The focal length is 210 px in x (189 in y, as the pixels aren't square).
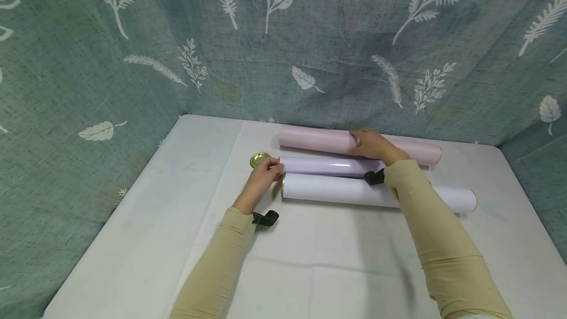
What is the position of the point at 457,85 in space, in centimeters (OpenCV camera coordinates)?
(40.6, -20.2, 53.0)

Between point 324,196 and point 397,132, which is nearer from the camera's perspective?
point 324,196

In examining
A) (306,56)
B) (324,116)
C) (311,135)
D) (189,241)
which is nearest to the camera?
(189,241)

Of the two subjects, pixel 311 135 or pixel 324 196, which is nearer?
pixel 324 196

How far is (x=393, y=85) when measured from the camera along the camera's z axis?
0.566 metres

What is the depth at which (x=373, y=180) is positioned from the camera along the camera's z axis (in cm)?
46.3

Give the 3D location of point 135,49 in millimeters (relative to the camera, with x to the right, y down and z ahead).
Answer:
(-359, -274, 485)

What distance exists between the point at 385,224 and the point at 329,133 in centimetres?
28.5

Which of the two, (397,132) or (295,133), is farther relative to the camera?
(397,132)

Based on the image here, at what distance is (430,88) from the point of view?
1.805 ft

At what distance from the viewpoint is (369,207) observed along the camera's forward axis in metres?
0.518

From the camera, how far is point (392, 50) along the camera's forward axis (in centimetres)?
49.5

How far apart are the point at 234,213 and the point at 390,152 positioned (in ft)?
1.126

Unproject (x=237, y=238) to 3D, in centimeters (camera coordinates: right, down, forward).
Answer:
(-10.6, 16.7, 40.3)

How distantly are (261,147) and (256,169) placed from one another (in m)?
0.153

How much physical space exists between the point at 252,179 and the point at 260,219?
0.305 ft

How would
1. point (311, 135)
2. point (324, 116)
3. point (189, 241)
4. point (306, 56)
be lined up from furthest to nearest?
point (324, 116) > point (311, 135) > point (306, 56) > point (189, 241)

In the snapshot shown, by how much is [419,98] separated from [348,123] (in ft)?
0.647

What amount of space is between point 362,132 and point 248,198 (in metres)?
0.329

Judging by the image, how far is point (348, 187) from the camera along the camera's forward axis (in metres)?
0.481

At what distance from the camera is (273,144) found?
63.4cm

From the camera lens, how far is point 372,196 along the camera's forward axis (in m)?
0.478

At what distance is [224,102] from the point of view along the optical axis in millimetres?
659
